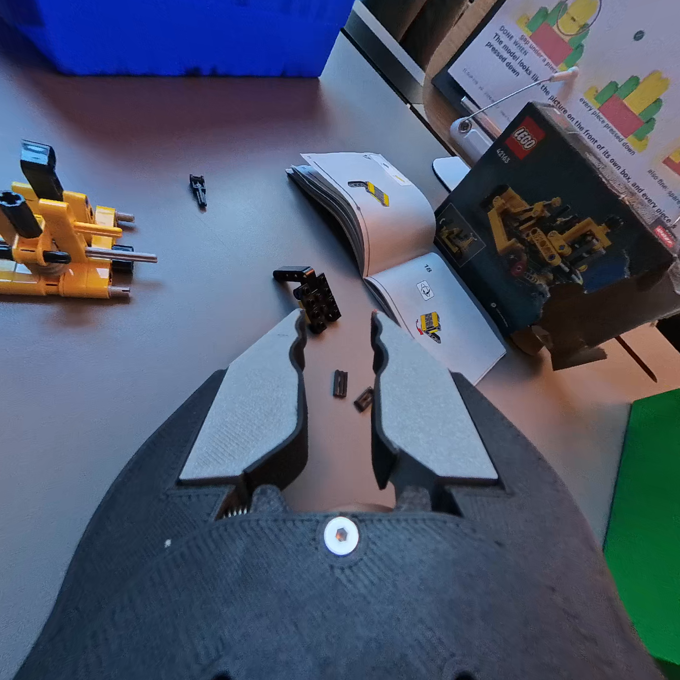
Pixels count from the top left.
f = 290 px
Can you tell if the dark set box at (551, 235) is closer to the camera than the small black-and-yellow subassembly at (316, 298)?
No

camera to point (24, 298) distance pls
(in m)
About 0.127 meters

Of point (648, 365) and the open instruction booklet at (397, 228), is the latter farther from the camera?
No

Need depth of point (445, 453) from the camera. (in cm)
About 6.8 centimeters

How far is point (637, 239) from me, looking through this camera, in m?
About 0.186 meters

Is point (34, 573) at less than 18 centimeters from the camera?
Yes

